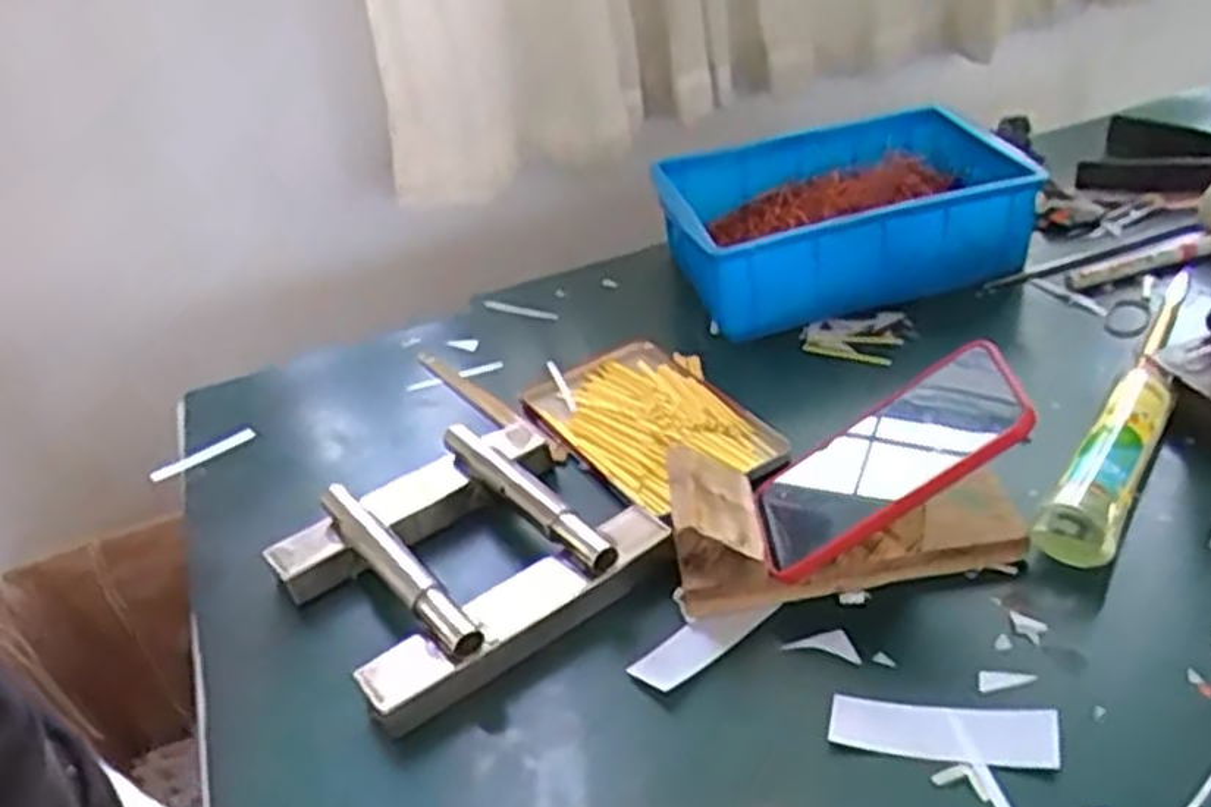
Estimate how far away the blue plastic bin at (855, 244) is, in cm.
87.5
